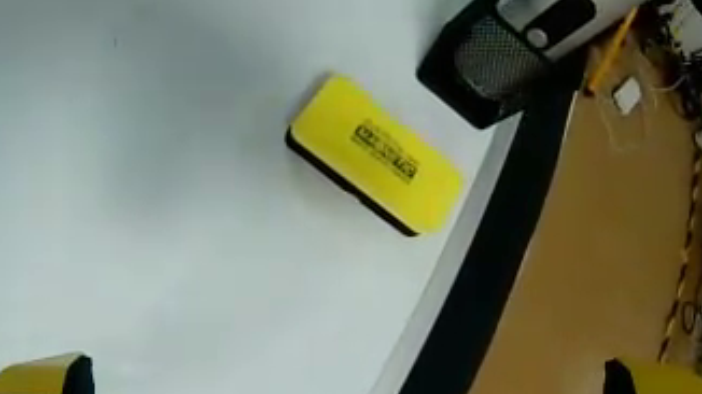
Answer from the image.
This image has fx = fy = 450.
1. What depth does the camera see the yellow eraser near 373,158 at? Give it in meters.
Around 0.271 m
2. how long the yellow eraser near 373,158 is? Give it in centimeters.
Around 11.1 cm
